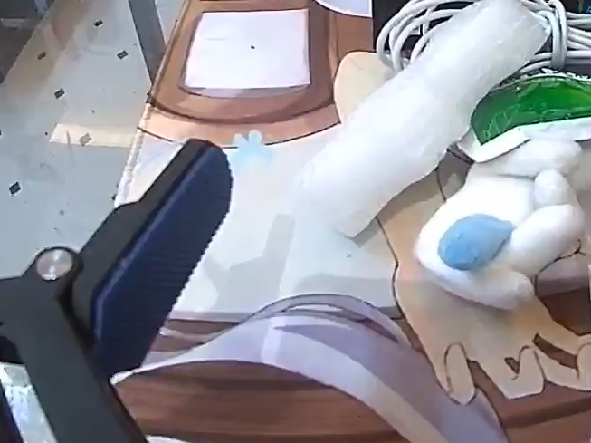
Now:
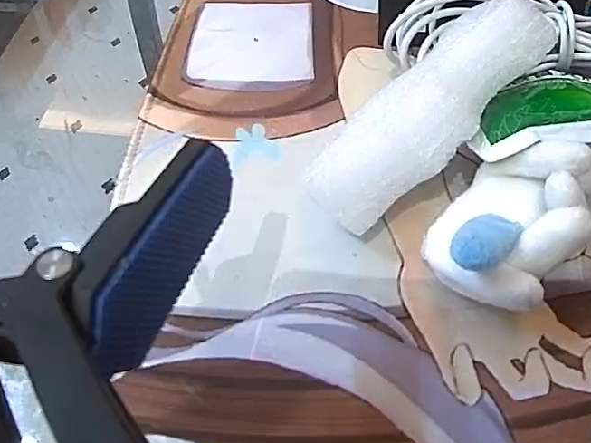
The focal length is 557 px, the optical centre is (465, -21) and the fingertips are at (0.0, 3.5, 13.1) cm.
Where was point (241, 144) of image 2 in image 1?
[238, 150]
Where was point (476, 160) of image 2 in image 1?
[467, 160]
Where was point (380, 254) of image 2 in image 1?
[374, 255]
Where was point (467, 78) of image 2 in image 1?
[454, 79]
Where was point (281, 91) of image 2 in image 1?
[278, 97]
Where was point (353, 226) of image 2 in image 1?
[345, 228]
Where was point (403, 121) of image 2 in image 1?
[392, 123]
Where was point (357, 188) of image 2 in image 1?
[349, 191]
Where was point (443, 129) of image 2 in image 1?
[431, 129]
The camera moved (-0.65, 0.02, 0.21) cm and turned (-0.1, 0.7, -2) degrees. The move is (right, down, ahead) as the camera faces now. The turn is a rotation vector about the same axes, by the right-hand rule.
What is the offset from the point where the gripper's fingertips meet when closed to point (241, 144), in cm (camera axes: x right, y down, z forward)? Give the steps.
In image 1: (238, 150)
Lens distortion: too large to triangulate
Depth ≈ 18.0 cm
Right of the camera ≈ -7.9 cm
Down from the camera ≈ 5.8 cm
Offset = (right, down, depth) - fingertips = (-7.9, 5.8, 18.0) - (0.0, 3.5, 13.1) = (-7.9, 2.3, 4.9) cm
Between the fingers? no
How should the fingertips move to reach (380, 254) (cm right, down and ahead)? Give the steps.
In image 1: (374, 255)
Lens distortion: too large to triangulate
Depth ≈ 15.0 cm
Right of the camera ≈ -2.5 cm
Down from the camera ≈ 8.1 cm
Offset = (right, down, depth) - fingertips = (-2.5, 8.1, 15.0) - (0.0, 3.5, 13.1) = (-2.5, 4.6, 1.9) cm
Between the fingers? no
